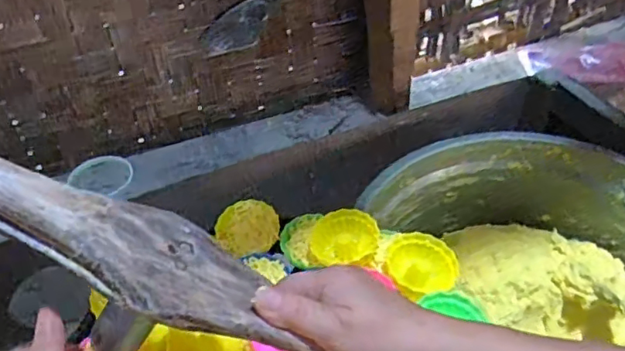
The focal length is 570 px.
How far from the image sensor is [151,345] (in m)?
0.462

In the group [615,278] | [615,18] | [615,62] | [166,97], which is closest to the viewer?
[615,278]

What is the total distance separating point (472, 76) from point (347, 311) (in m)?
0.679

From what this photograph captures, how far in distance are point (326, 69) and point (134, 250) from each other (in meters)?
0.584

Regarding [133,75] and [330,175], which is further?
[330,175]

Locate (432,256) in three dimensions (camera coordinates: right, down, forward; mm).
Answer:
(105, 70, 499)

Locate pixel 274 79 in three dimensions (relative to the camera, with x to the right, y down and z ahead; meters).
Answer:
(-0.055, -0.141, 0.836)

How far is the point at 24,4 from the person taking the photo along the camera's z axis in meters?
0.631

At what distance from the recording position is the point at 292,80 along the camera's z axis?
2.782ft

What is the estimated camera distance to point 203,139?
847 millimetres

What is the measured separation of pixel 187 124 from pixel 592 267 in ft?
1.866

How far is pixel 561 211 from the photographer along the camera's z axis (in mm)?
754

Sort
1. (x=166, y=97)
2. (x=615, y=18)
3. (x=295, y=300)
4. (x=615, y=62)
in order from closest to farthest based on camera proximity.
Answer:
(x=295, y=300), (x=166, y=97), (x=615, y=62), (x=615, y=18)

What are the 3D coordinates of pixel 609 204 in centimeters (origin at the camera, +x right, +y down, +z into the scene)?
(36.7, 3.6, 70.7)

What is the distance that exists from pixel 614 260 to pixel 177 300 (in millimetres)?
589

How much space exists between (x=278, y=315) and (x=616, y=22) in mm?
998

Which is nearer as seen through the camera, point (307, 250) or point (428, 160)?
point (307, 250)

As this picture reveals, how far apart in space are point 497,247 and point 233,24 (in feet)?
1.446

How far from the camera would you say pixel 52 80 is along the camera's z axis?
70.9 cm

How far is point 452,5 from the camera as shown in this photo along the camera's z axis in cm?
87.2

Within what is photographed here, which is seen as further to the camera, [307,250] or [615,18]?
[615,18]

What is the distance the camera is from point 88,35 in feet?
2.245

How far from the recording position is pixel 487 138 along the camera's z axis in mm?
716
